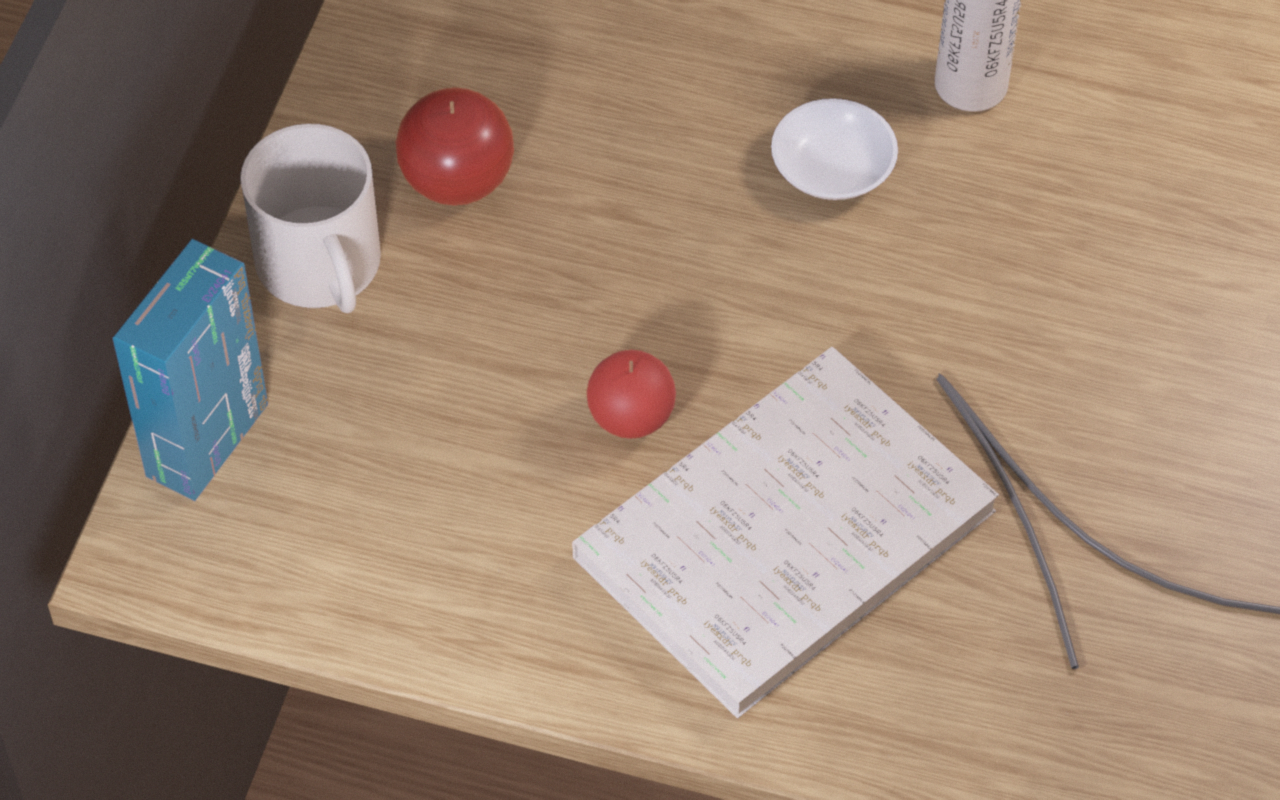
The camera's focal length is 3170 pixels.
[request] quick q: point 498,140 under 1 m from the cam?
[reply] No.
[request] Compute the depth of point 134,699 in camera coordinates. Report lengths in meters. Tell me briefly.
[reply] Depth: 2.52 m.
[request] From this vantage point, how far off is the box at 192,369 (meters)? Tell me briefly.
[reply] 2.01 m or so.
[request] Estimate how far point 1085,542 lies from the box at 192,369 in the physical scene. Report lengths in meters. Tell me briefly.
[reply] Estimated: 0.59 m.
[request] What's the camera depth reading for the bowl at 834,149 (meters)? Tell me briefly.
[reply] About 2.27 m from the camera.
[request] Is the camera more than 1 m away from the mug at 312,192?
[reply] Yes.
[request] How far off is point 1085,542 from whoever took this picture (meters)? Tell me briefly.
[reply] Around 2.09 m.
